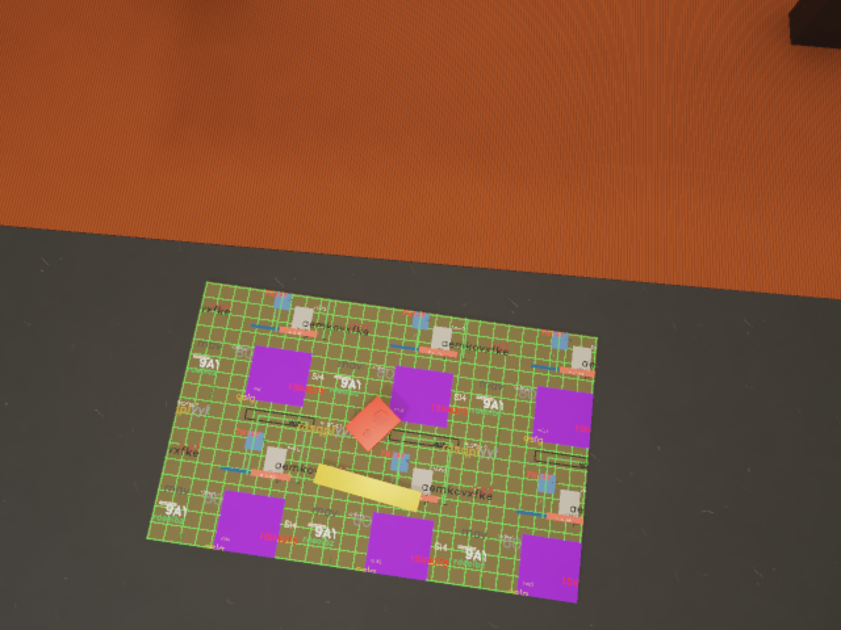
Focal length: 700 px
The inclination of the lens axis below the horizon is 75°.
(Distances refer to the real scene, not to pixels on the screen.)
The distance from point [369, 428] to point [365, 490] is 84 millimeters.
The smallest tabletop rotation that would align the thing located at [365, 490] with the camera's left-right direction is 15°.
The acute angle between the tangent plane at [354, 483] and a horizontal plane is 0°.
